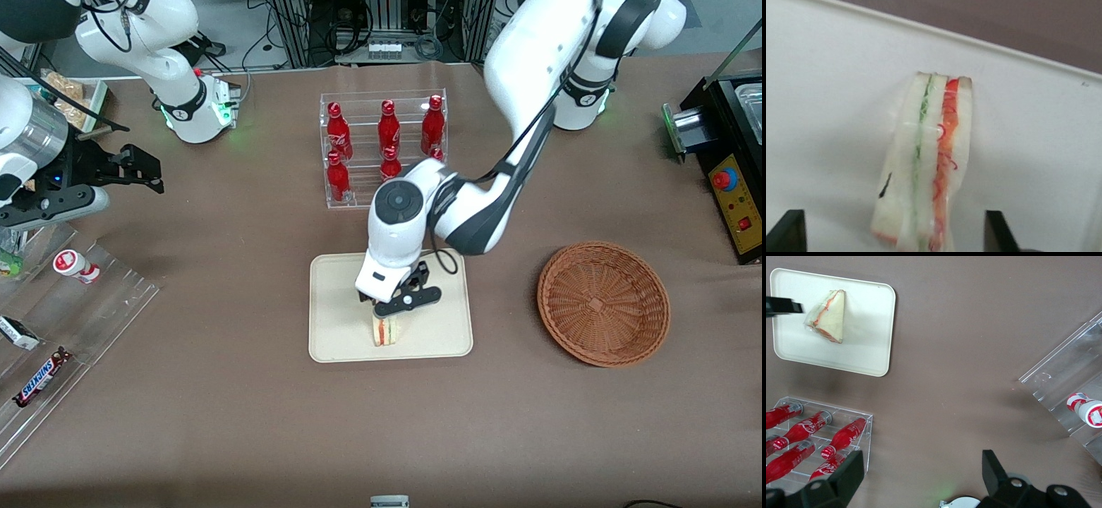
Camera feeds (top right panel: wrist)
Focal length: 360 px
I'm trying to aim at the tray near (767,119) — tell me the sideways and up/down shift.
0.115 meters left; 0.020 meters up
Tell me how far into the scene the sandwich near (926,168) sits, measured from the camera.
0.262 meters
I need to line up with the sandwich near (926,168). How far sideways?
0.015 meters right
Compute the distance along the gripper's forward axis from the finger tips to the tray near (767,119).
0.131 meters
